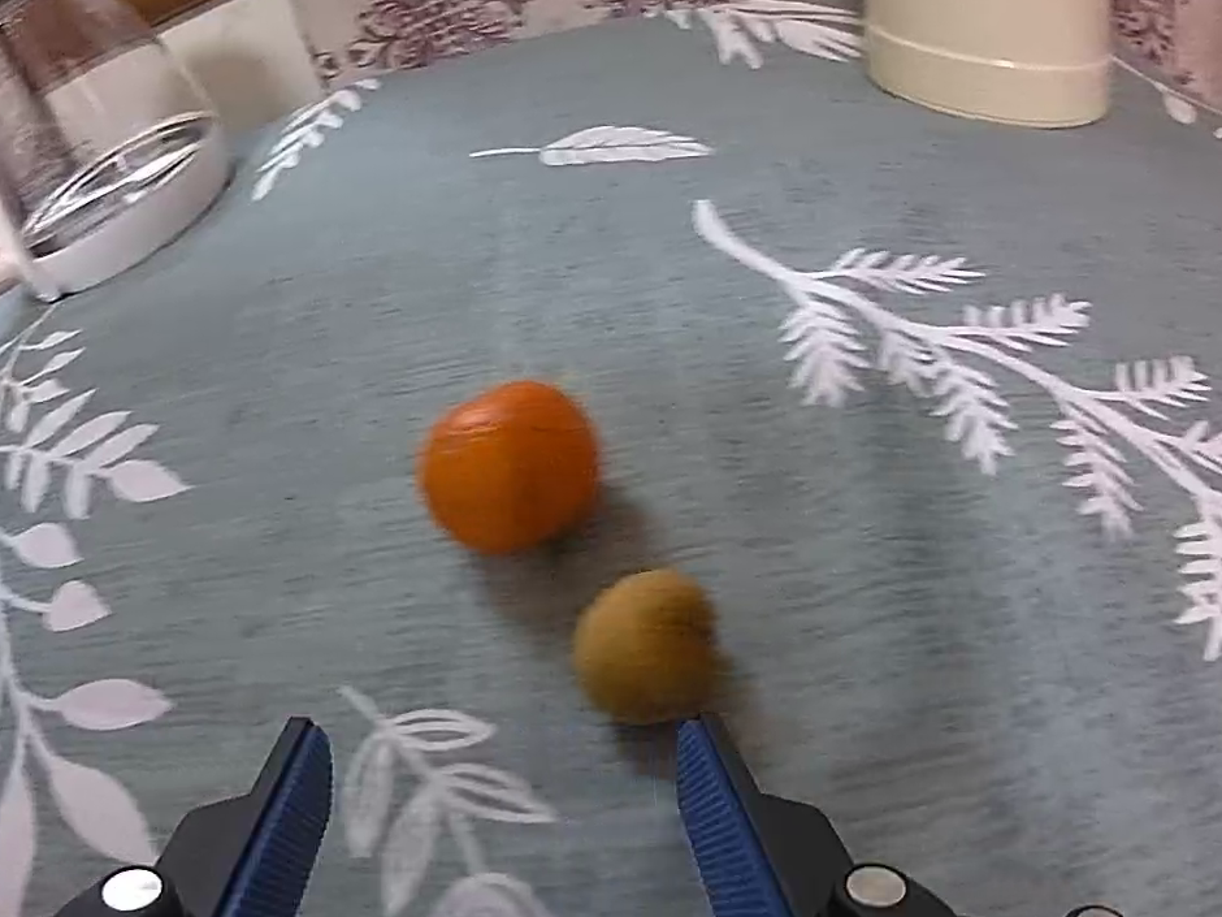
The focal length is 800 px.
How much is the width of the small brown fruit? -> approx. 1.0 inches
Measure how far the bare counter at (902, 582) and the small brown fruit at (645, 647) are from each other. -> approx. 2.3 inches
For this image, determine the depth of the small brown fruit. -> approx. 5.3 inches
